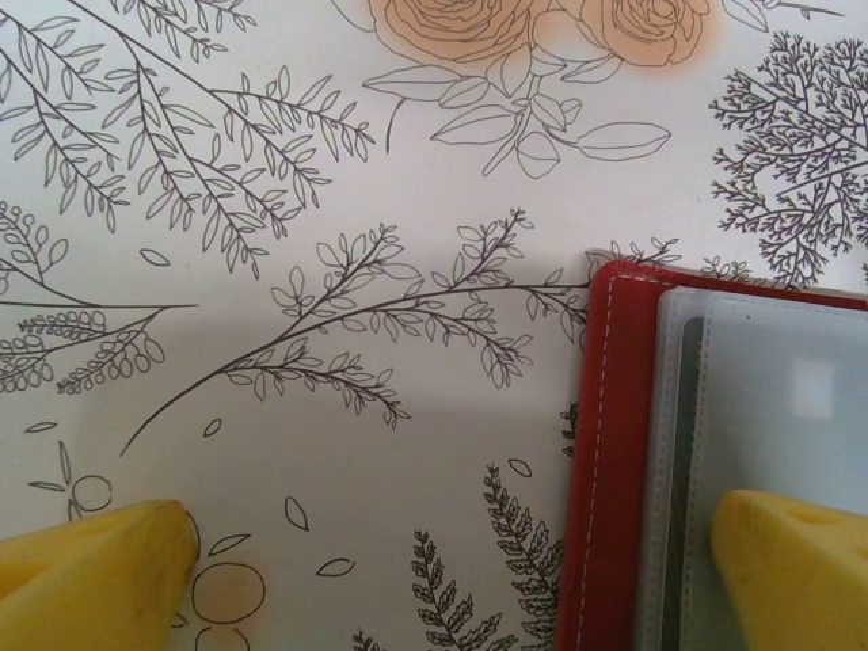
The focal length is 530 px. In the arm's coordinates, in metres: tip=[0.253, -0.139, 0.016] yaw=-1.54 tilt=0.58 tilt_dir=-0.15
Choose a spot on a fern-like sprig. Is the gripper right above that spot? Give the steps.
Fern-like sprig: pixel (535, 556)
Going straight down, the gripper lands at: (444, 512)
Gap right in the picture ≈ 0.017 m
Gap up in the picture ≈ -0.010 m
Picture right, in the arm's axes = (cos(yaw), sin(yaw)) = (cos(-1.54), sin(-1.54)) = (0.031, -1.000)
Picture up, in the arm's axes = (-sin(yaw), cos(yaw)) = (1.000, 0.031)
Move = gap right × picture right + gap up × picture up = 0.017 × (0.031, -1.000) + (-0.010) × (1.000, 0.031) = (-0.009, -0.017) m
Goal = tip + move = (0.253, -0.139) + (-0.009, -0.017) = (0.244, -0.156) m
Distance to move = √((-0.009)² + (-0.017)²) = 0.019 m
Lined up (within 0.02 m)? 0.019 < 0.02, so yes
